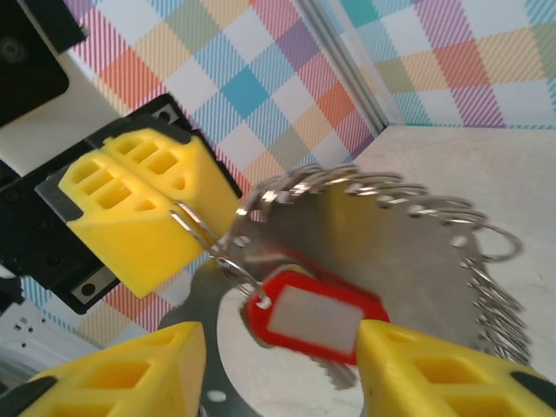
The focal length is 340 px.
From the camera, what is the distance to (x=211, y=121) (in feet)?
2.540

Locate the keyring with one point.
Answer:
[314,316]

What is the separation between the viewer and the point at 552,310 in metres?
0.364

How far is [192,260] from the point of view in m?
0.101

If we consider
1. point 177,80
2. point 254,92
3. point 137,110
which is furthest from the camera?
point 254,92

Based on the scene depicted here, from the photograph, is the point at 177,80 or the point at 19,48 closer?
the point at 19,48

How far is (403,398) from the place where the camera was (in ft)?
0.199

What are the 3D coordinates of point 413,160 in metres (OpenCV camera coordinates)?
(0.292, -0.103, 0.713)

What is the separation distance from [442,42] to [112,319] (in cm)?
89.9

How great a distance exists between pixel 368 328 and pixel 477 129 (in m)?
0.704

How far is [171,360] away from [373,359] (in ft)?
0.146

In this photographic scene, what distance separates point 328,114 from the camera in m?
0.884

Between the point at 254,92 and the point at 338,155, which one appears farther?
the point at 338,155

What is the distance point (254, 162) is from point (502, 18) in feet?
1.765

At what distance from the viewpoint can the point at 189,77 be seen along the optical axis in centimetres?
73.7

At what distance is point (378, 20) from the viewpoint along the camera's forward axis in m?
0.685

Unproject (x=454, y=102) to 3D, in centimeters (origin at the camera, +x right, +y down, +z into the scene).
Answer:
(36.6, -21.8, 68.5)

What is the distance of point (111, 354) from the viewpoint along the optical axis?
0.237 feet
